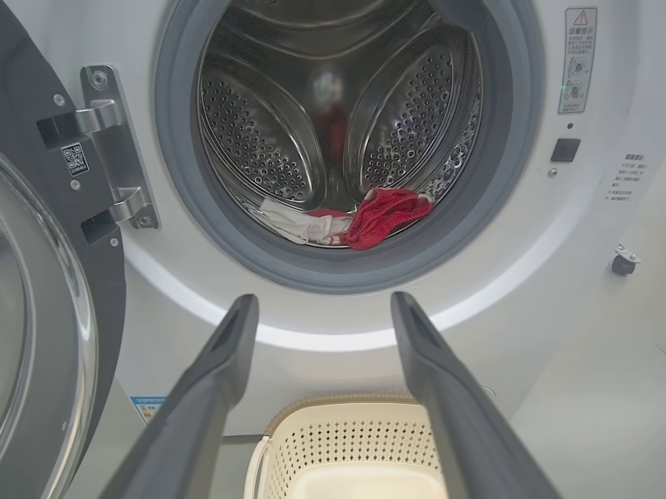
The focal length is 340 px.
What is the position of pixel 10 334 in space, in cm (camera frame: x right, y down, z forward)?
(-18.9, 5.0, 18.5)

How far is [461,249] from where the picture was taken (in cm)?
34.9

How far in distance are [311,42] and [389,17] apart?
11.4 cm

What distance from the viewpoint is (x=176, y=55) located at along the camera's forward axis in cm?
23.0

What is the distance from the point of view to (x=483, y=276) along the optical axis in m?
0.369

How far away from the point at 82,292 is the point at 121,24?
0.612 ft

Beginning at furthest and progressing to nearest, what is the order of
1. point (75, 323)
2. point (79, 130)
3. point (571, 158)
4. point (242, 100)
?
point (242, 100), point (571, 158), point (79, 130), point (75, 323)

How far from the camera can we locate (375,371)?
0.418 m

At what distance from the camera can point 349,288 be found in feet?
1.202

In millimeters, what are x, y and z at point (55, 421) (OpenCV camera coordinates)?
(-162, 101, 188)

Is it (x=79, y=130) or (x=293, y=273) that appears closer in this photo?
(x=79, y=130)

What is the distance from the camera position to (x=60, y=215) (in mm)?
206

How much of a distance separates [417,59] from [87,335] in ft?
1.718

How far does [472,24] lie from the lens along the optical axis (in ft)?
0.858

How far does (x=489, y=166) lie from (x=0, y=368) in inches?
15.31

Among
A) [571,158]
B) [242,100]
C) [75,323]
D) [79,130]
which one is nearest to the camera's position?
[75,323]

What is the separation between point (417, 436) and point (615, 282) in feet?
2.554

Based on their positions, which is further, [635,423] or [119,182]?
[635,423]

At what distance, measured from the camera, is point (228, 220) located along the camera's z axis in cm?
31.7

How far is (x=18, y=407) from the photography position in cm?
19.0

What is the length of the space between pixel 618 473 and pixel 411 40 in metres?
0.693

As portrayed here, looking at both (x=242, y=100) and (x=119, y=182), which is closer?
(x=119, y=182)

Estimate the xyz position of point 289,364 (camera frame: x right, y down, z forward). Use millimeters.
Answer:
(-52, 137, 403)
